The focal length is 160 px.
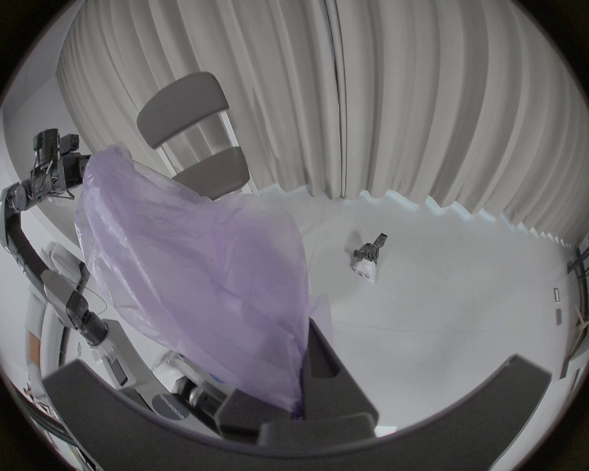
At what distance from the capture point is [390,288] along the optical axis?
578 millimetres

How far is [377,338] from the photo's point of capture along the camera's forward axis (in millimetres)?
482

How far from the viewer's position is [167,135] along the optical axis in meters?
0.499

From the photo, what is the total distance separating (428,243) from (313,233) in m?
0.597

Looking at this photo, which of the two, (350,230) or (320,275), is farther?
(350,230)

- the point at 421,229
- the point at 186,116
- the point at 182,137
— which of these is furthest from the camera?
the point at 182,137

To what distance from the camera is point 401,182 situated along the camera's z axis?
0.772 m

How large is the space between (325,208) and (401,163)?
0.489m

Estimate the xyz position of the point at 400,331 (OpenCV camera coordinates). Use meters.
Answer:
(0.404, 0.360, 0.474)

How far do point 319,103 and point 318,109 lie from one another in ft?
0.104

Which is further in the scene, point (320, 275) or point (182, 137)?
point (182, 137)

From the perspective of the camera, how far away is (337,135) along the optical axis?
2.021ft

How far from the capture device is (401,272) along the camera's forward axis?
0.605 m

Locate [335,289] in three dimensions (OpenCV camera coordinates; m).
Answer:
(0.176, 0.225, 0.630)

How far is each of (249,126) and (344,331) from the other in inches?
43.39

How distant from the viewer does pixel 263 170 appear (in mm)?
1018

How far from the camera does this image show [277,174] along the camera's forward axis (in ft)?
3.201

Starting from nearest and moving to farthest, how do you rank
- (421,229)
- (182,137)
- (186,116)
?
1. (186,116)
2. (421,229)
3. (182,137)

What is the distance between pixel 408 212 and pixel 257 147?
0.972 meters

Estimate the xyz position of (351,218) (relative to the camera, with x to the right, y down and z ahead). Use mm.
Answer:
(313, -93, 831)

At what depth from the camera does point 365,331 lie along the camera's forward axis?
1.670 ft

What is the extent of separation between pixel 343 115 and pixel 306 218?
1.792 ft

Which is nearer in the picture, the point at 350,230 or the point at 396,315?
the point at 396,315
